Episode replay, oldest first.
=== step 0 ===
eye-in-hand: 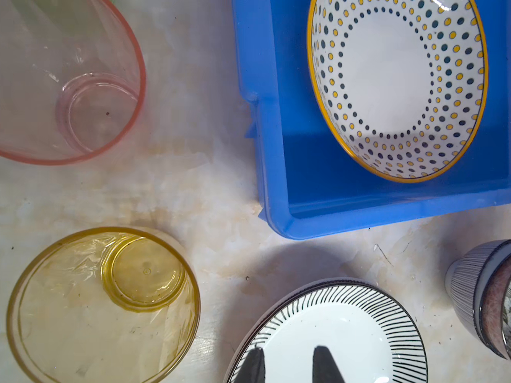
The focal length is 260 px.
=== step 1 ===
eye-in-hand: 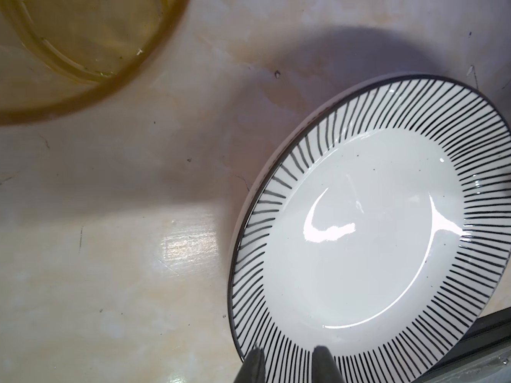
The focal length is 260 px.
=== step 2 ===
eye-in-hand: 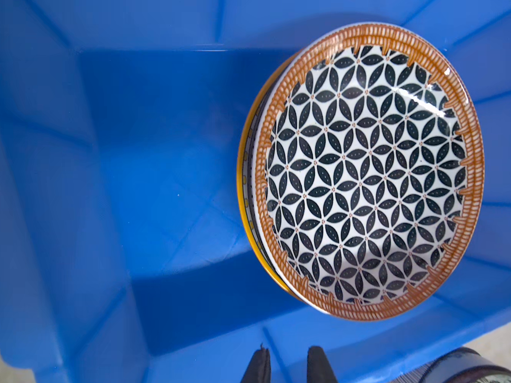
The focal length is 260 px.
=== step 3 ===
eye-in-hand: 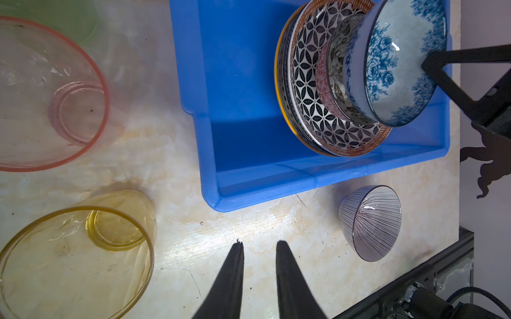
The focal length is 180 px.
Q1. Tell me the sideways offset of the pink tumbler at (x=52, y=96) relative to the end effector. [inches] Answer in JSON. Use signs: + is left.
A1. {"left_in": 7.8}

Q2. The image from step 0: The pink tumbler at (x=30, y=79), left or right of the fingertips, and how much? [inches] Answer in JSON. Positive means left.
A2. {"left_in": 7.1}

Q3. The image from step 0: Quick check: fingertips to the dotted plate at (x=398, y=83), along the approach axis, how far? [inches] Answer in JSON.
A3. {"result_in": 9.1}

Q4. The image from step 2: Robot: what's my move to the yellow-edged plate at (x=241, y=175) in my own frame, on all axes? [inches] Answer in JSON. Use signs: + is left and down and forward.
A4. {"left_in": 1.1, "down_in": -1.4, "forward_in": 4.3}

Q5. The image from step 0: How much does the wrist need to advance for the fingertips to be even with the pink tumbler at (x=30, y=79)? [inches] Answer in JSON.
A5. {"result_in": 5.8}

